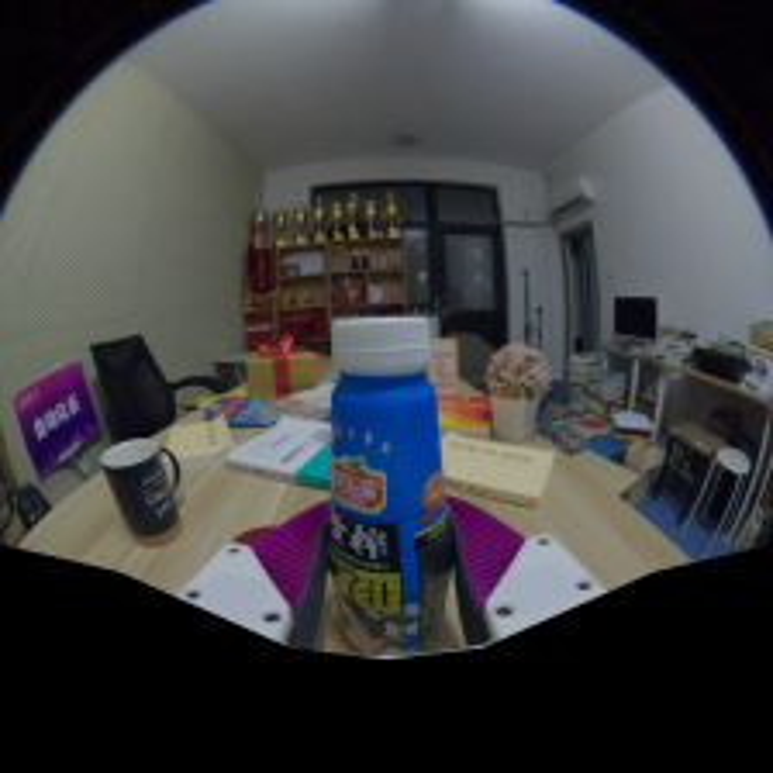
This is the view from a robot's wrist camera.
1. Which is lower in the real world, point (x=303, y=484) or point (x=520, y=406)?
Point (x=303, y=484)
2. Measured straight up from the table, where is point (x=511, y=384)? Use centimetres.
11.0 centimetres
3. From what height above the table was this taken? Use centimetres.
20.4 centimetres
